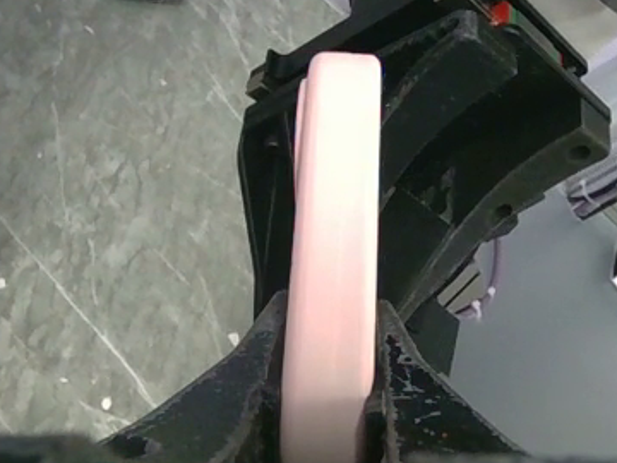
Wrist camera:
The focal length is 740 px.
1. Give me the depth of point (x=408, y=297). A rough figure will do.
around 241 mm
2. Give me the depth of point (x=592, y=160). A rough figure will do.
around 232 mm
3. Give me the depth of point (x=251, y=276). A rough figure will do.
around 571 mm
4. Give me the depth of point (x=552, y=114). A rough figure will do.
around 224 mm
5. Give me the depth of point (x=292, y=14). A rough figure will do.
around 756 mm
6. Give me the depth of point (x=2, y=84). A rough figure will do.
around 516 mm
